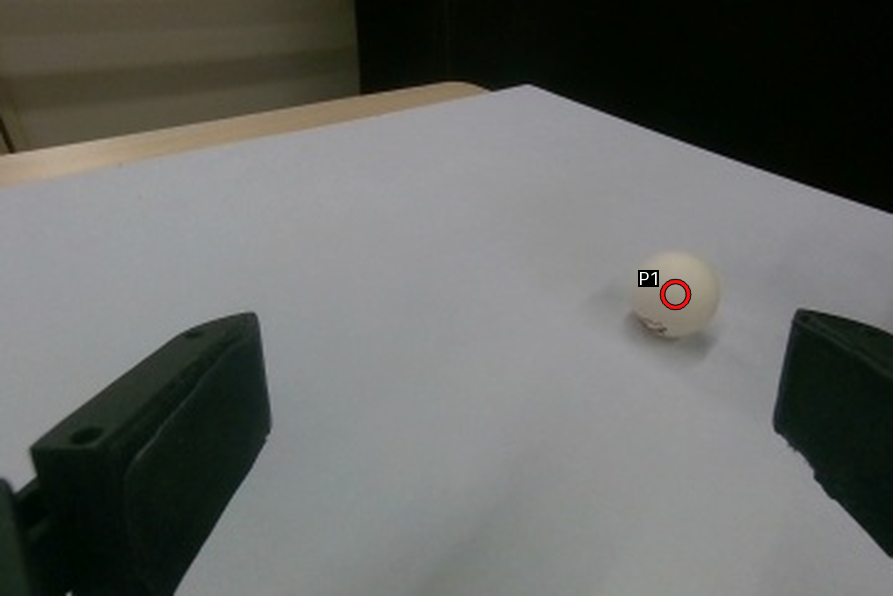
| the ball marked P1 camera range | 23.3 cm |
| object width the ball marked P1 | 4.0 cm |
